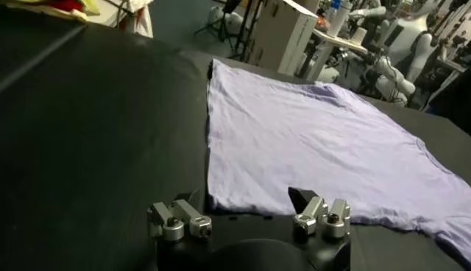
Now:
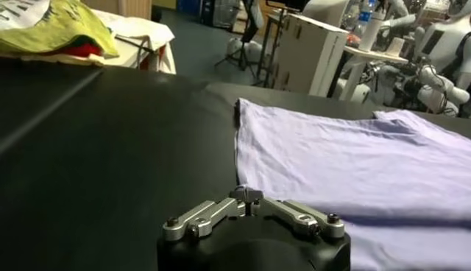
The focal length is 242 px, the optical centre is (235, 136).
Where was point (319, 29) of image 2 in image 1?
[293, 11]
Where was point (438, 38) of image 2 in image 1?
[398, 33]
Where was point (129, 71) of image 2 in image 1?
[109, 30]
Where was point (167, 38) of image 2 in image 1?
[146, 1]
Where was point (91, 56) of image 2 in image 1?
[74, 11]
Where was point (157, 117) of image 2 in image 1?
[136, 72]
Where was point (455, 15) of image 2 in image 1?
[415, 13]
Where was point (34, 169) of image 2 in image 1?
[40, 98]
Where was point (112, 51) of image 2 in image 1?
[93, 9]
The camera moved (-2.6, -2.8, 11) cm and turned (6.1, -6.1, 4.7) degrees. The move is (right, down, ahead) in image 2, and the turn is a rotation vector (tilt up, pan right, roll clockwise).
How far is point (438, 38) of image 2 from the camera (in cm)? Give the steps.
Same point in image 1: (398, 33)
Lens distortion: small
Corrected for the turn = (398, 33) rotated by (-6.1, 6.1, -4.7) degrees = (422, 41)
Shift in x = 422 - 438 = -16 px
Pixels from centre = 422 - 235 = 187 px
Depth = (focal length * move right - pixels from centre * move ahead) / shift = (242 * (-2.6) - 187 * 11) / (-16) = (-629.2 - 2057) / (-16) = -2686.2 / (-16) = 167.9 cm
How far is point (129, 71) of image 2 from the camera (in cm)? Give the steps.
Same point in image 1: (109, 30)
Lens distortion: small
Corrected for the turn = (109, 30) rotated by (-6.1, 6.1, -4.7) degrees = (138, 72)
Shift in x = 138 - 129 = 9 px, too small to triangulate
Depth by eye ~ 49.6 cm
